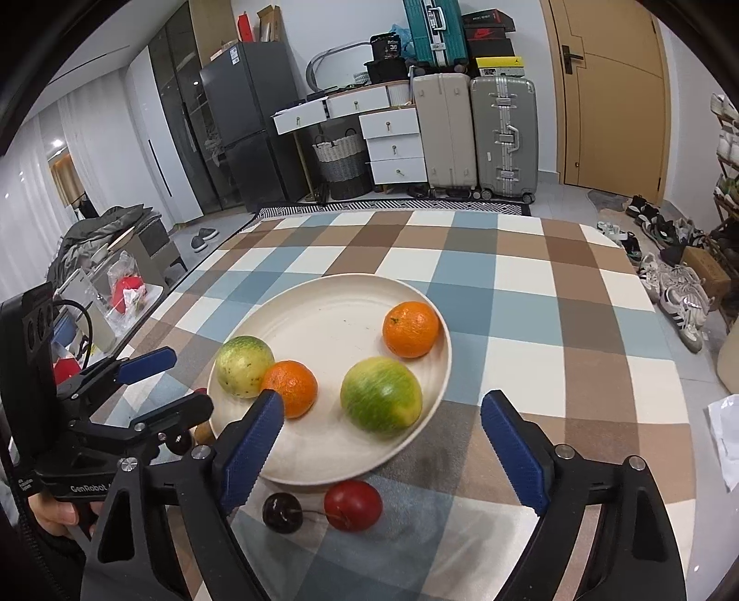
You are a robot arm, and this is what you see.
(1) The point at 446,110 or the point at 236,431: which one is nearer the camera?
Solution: The point at 236,431
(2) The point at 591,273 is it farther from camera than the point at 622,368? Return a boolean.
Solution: True
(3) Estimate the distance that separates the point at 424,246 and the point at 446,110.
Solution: 156.1 cm
